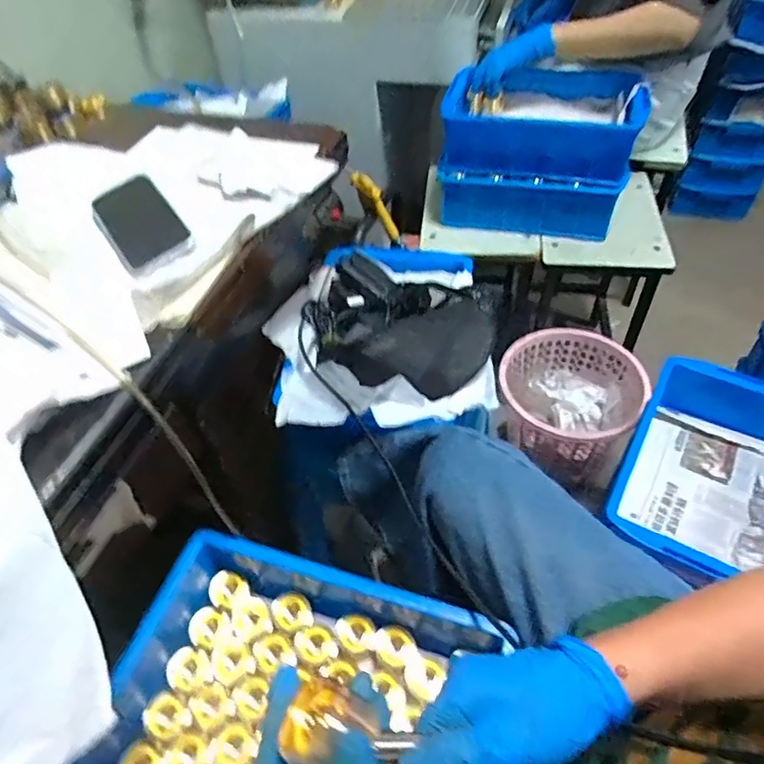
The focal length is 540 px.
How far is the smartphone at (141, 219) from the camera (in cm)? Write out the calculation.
Opposite edges: (119, 184), (167, 259)
Real size across the line of sight ≈ 9.5 cm
Apparent size = √((167 − 119)² + (259 − 184)²) = 89 px
Distance from the camera = focal length × real size / apparent size = 540 × 9.5 / 89 = 57.6 cm
